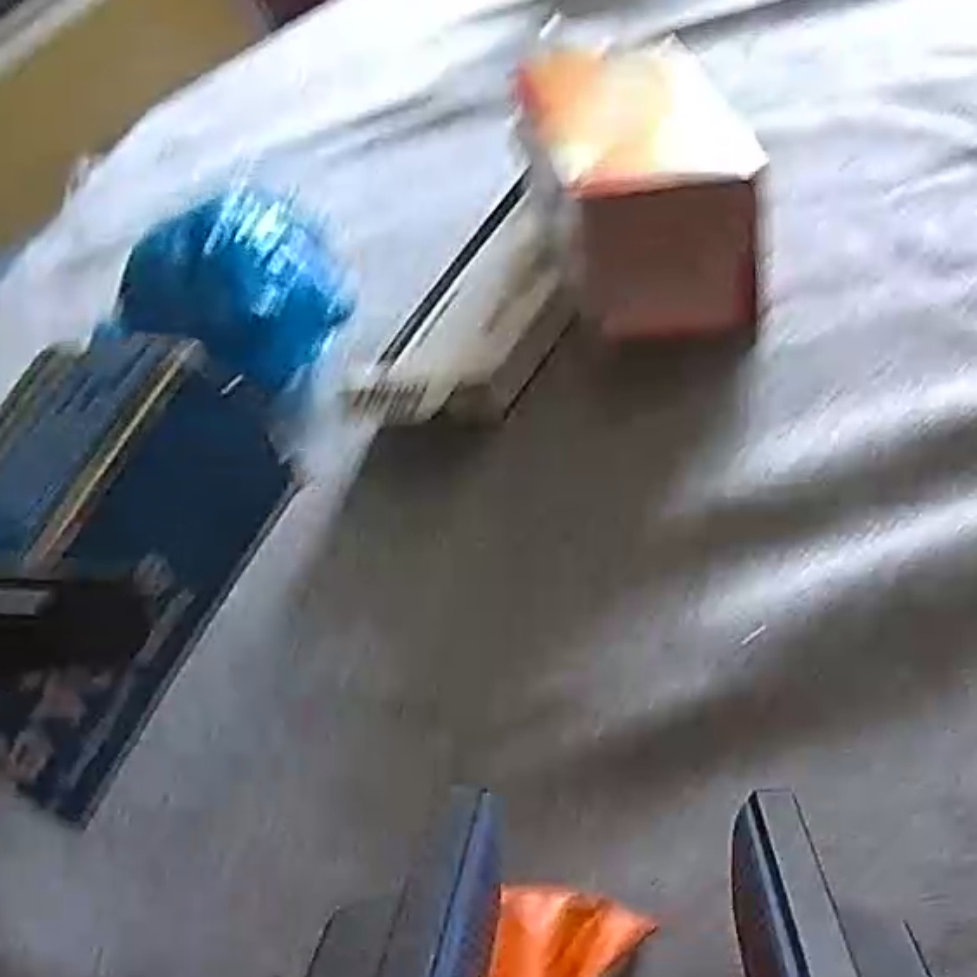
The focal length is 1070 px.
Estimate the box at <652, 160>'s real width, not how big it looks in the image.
48 millimetres
